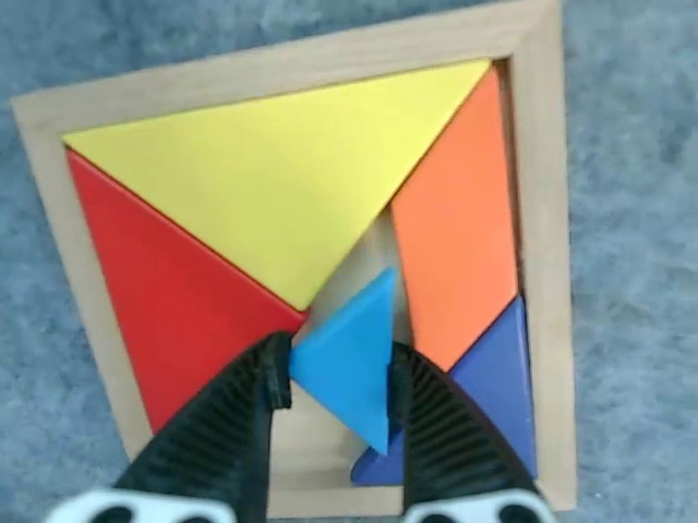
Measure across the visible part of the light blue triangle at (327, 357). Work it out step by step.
True size ≈ 2.2 cm
Edge pixels: (291, 356), (388, 361)
Size in pixels = √((388 − 291)² + (361 − 356)²) = 97 px
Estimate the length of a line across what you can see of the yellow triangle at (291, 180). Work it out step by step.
True size ≈ 4.5 cm
Edge pixels: (276, 97), (312, 297)
Size in pixels = √((312 − 276)² + (297 − 97)²) = 203 px
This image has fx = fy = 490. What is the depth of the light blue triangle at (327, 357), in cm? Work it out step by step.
Distance from the camera = focal length × true size / size in pixels = 490 × 2.2 / 97 = 11.1 cm
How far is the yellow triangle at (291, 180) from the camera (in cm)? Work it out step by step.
Distance from the camera = focal length × true size / size in pixels = 490 × 4.5 / 203 = 10.9 cm
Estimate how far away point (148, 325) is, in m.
0.121
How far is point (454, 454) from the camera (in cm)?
8.6
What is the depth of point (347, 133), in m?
0.103
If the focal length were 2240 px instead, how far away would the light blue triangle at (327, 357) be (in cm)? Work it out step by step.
Distance from the camera = focal length × true size / size in pixels = 2240 × 2.2 / 97 = 50.8 cm
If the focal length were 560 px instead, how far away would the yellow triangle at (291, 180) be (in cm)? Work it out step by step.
Distance from the camera = focal length × true size / size in pixels = 560 × 4.5 / 203 = 12.4 cm
